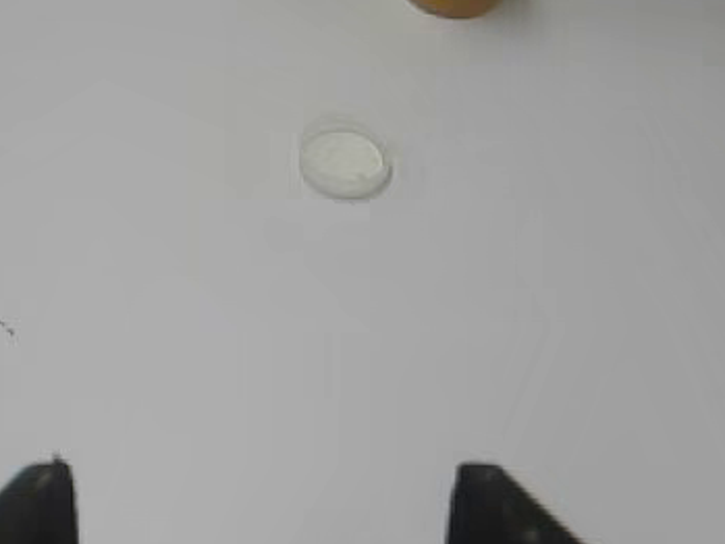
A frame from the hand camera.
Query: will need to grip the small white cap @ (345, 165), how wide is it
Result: 3.8 centimeters
